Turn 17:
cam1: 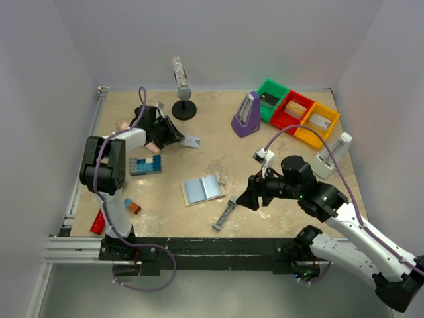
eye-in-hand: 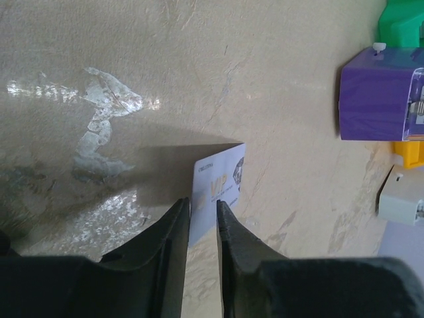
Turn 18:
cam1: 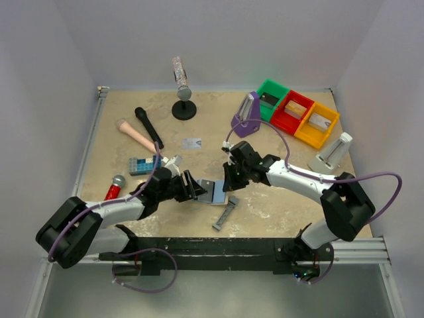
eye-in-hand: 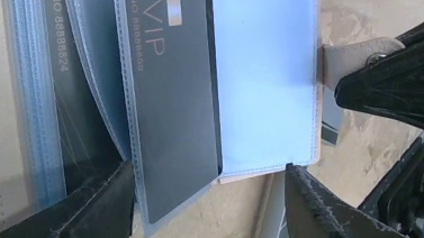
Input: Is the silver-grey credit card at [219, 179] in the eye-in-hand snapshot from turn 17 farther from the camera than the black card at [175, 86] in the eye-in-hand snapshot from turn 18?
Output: yes
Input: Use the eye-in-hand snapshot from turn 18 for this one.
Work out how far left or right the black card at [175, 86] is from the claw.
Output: left: 1.2 cm
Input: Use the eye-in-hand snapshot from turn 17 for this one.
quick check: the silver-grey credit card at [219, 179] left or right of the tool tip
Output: right
